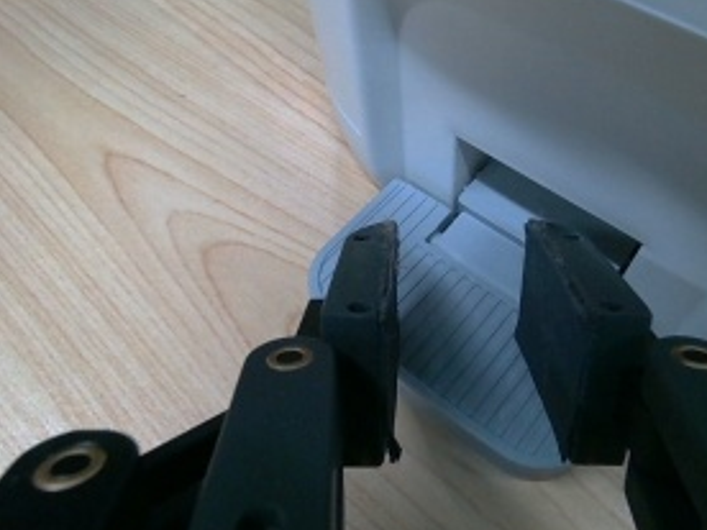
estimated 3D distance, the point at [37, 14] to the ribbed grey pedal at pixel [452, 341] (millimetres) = 190
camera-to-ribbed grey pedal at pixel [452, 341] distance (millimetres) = 95
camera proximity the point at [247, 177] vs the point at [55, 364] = point at [55, 364]
